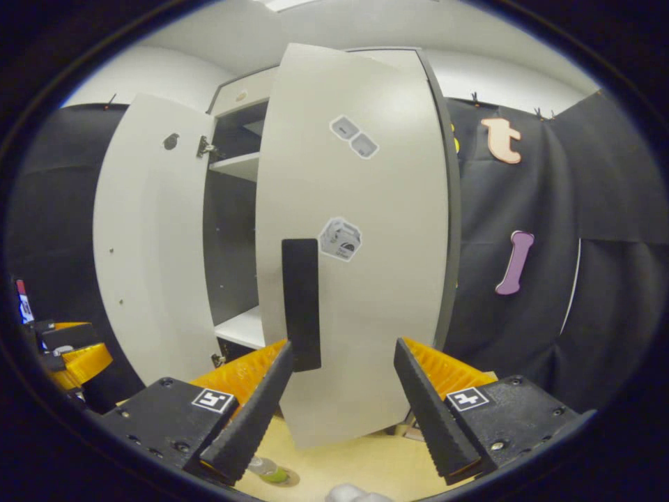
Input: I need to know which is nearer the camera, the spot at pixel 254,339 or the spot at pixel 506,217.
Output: The spot at pixel 254,339
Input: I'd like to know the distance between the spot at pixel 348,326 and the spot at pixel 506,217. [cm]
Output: 78.9 centimetres
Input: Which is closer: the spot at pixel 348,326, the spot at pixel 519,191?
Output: The spot at pixel 348,326
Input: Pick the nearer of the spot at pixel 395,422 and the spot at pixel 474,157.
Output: The spot at pixel 395,422
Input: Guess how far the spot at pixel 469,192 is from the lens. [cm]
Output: 71.2 centimetres
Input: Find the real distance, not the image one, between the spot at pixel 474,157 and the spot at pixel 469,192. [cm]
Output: 17.9 centimetres
